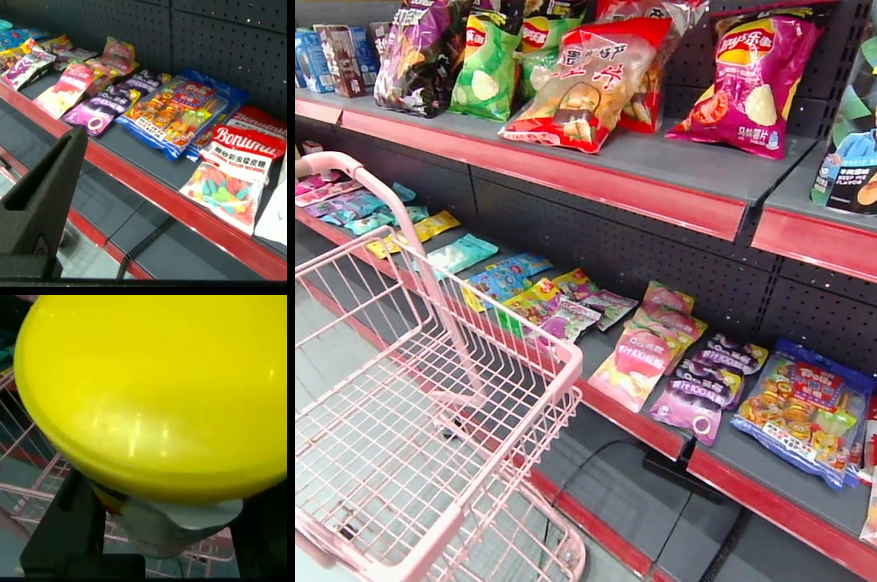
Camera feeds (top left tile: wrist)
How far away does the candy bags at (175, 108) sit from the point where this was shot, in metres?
0.529m.
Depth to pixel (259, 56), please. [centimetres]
50.0cm.
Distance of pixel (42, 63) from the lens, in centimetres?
72.9cm.
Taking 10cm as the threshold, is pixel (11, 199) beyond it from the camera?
No.
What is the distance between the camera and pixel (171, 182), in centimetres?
44.4cm.
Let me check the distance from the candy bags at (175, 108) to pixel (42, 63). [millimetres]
411mm.
